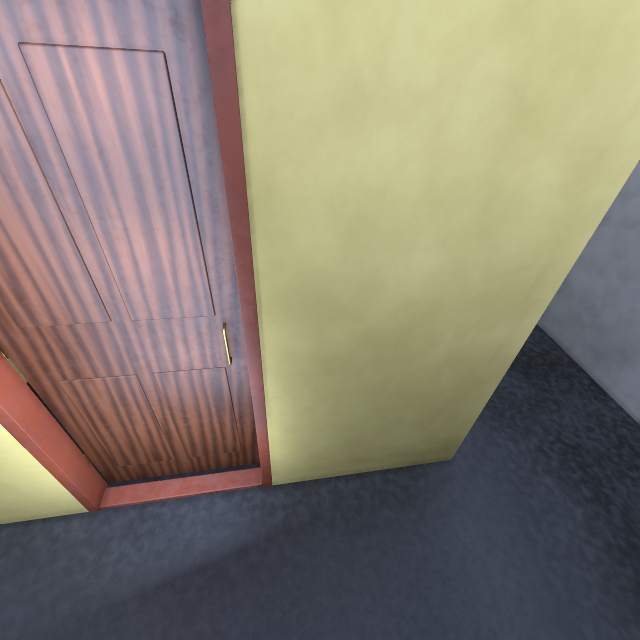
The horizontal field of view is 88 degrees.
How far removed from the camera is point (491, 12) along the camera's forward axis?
65.0 cm

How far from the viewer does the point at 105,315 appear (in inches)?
42.90

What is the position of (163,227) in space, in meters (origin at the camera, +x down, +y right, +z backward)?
(-0.263, -0.445, -0.935)

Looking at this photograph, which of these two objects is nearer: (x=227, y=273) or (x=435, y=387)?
(x=227, y=273)

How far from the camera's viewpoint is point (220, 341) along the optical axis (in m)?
1.25

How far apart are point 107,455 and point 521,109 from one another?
207.5cm

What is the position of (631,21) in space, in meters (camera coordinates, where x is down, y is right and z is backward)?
(-0.633, 0.661, -0.698)

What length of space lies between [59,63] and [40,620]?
1990 mm

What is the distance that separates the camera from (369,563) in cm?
156.5

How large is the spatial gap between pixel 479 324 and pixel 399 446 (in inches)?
34.04

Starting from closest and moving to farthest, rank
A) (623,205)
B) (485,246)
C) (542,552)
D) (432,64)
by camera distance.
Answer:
(432,64), (485,246), (542,552), (623,205)

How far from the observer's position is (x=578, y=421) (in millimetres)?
2249

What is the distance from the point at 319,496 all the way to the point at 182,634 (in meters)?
0.78

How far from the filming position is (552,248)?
106.0 cm

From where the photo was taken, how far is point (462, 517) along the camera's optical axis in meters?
1.74

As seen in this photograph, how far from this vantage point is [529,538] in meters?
1.68

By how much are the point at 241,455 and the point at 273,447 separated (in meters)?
0.35

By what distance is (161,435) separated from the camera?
1.56 meters

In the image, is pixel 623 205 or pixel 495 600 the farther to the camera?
pixel 623 205

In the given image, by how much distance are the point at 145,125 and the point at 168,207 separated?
0.645 feet

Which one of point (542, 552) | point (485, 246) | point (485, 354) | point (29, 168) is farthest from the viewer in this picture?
point (542, 552)

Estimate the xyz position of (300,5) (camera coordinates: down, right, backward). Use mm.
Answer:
(-572, -35, -598)
